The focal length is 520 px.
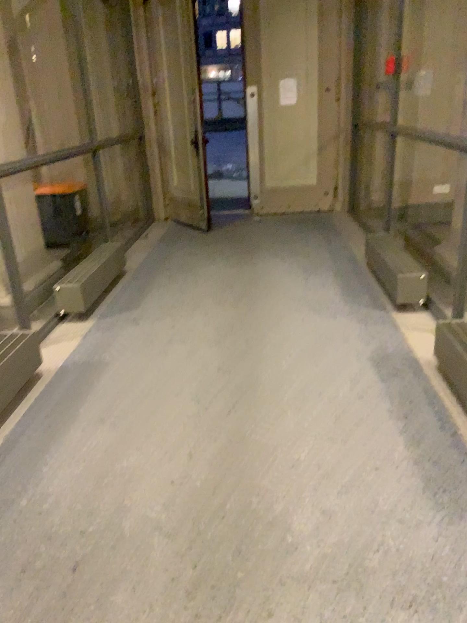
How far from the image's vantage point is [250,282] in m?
4.15

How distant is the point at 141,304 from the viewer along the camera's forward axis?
385 cm

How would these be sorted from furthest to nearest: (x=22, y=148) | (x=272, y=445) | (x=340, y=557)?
1. (x=22, y=148)
2. (x=272, y=445)
3. (x=340, y=557)

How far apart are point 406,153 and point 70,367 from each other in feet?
11.7

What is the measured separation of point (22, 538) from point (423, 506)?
1.45 meters

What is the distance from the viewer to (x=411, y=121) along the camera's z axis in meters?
4.58

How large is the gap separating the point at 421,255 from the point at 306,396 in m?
1.71

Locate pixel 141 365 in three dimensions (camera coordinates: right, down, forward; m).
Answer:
(-0.53, 0.35, 2.98)

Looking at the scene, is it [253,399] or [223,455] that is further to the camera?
[253,399]

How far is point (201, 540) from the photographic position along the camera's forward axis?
1789mm

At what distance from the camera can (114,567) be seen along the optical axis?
1.70 meters

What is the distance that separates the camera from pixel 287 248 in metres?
4.96

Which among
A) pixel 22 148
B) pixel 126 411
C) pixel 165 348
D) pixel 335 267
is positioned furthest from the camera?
pixel 335 267

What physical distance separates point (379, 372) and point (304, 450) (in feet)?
2.58

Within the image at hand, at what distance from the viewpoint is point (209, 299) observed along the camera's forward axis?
12.7 ft

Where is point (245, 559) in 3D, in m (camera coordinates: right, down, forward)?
(0.04, 0.84, 1.70)

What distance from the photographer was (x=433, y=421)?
2328mm

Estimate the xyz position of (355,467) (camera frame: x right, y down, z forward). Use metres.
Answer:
(0.50, 0.66, 2.09)

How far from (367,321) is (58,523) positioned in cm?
224

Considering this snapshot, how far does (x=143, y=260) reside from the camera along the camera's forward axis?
192 inches

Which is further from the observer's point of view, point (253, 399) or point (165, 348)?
point (165, 348)

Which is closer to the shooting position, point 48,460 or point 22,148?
point 48,460

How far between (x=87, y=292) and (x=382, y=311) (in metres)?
2.11
